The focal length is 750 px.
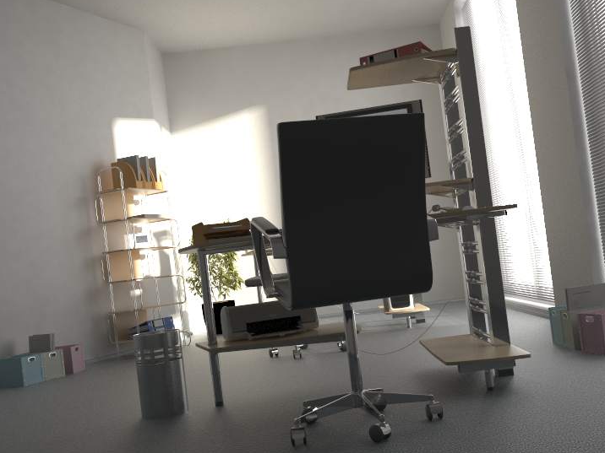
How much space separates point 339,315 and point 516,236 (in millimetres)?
2398

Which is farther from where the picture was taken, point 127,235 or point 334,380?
point 127,235

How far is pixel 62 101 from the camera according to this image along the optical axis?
625cm

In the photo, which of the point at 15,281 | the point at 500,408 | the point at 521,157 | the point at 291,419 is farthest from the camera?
the point at 521,157

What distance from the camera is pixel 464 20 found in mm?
7148

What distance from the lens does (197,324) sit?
313 inches

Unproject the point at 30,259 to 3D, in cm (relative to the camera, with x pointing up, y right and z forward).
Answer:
(-25, -204, 575)

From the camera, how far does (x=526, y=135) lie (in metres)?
5.93

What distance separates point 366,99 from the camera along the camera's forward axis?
8.02 meters

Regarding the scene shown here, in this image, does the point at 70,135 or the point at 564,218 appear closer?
the point at 564,218

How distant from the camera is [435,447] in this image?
2.24 metres

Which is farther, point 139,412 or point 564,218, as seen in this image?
point 564,218

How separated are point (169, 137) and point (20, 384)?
3496 millimetres

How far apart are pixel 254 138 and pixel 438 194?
14.8 feet

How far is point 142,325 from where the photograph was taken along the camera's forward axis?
637 cm

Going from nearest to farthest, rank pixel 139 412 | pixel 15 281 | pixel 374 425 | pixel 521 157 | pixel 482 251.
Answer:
pixel 374 425, pixel 482 251, pixel 139 412, pixel 15 281, pixel 521 157

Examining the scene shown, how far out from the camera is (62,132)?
20.3 ft

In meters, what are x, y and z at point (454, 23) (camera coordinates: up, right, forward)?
(2.00, 1.49, 7.30)

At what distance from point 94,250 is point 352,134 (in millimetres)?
4421

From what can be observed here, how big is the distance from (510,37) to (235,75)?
332 centimetres

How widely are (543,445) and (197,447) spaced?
1201mm

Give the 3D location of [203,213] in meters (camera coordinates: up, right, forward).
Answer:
(0.14, -1.05, 8.01)

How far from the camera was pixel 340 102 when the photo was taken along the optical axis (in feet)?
26.3
